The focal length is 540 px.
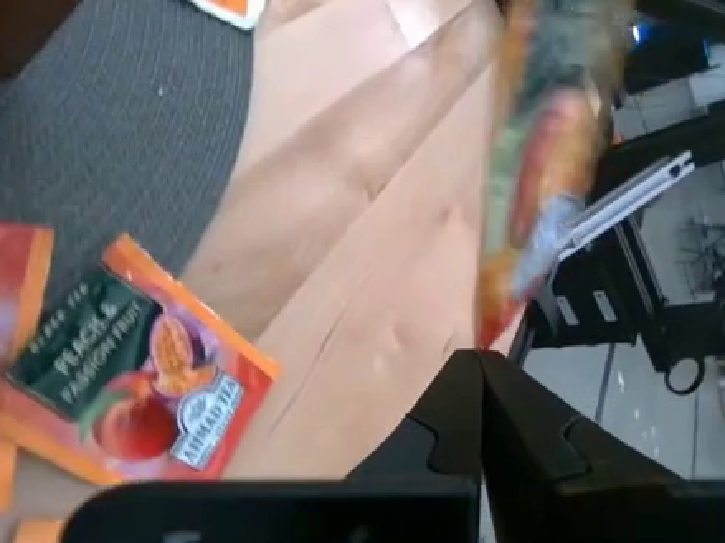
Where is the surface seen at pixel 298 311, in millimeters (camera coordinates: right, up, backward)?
(-27, -17, -235)

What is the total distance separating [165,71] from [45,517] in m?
0.151

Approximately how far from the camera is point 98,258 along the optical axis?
17.9cm

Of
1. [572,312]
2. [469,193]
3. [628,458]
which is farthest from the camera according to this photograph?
[572,312]

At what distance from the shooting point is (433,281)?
311 millimetres

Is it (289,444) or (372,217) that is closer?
(289,444)

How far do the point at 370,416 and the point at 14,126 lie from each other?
0.174 meters

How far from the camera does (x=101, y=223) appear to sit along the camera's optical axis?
18.2cm

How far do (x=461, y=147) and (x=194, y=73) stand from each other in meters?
0.198

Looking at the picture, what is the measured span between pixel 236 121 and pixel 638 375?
11.133ft

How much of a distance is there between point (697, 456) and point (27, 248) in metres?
4.710

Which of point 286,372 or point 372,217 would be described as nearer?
point 286,372

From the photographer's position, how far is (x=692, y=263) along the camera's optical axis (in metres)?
4.228

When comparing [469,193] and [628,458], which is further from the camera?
[469,193]

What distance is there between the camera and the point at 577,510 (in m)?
0.051

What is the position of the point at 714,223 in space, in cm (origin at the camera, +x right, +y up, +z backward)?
(318.0, 43.8, -447.1)

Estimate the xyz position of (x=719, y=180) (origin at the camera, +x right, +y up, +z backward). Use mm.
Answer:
(3219, 826, -4463)

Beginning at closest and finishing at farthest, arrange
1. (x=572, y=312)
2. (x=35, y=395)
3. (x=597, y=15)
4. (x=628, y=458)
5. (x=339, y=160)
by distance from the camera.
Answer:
(x=628, y=458), (x=597, y=15), (x=35, y=395), (x=339, y=160), (x=572, y=312)

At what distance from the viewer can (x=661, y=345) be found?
600 millimetres

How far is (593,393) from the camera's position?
2519 mm

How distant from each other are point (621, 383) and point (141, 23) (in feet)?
10.217

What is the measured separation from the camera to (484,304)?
108 millimetres

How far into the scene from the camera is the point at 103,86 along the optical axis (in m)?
0.190
